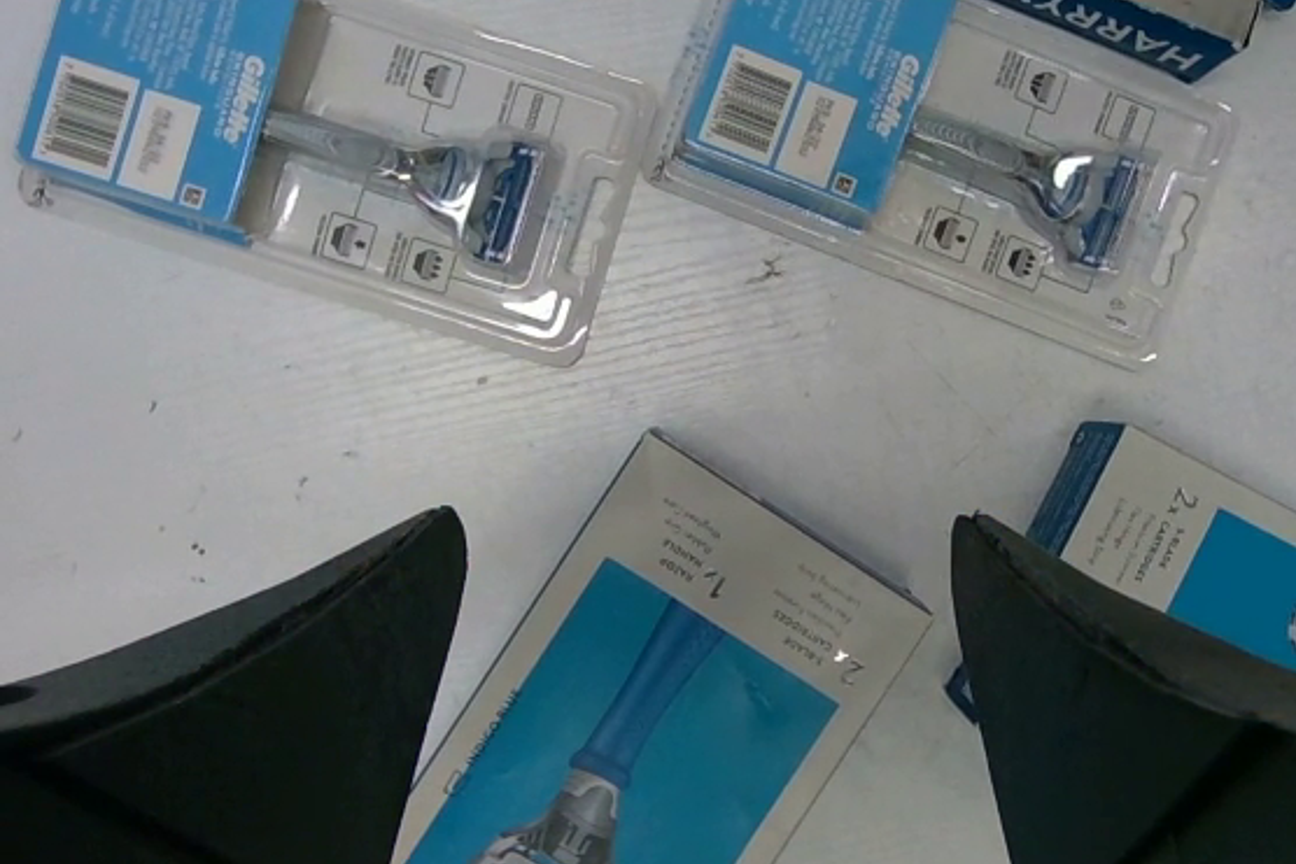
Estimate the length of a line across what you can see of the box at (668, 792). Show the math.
Real size ≈ 10.8 cm
Edge pixels: (488, 676), (772, 860)
Size in pixels = √((772 - 488)² + (860 - 676)²) = 338 px
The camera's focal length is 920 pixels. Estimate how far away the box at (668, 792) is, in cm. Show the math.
Distance from the camera = focal length · real size / size in pixels = 920 · 10.8 / 338 = 29.4 cm
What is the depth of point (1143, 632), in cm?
9.3
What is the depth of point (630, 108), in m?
0.317
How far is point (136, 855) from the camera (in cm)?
6.9
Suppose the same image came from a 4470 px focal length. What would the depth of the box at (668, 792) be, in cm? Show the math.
Distance from the camera = focal length · real size / size in pixels = 4470 · 10.8 / 338 = 142.8 cm
